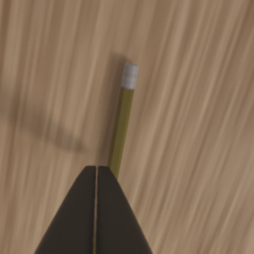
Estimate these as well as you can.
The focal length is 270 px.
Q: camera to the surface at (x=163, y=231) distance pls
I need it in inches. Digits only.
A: 6.9
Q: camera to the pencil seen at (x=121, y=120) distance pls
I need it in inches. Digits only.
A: 5.8
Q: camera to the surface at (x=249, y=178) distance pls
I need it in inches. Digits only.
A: 6.7
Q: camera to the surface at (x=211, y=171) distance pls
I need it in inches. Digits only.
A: 6.6
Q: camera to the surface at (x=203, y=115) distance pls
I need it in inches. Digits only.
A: 6.2
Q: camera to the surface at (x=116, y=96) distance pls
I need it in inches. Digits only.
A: 6.0
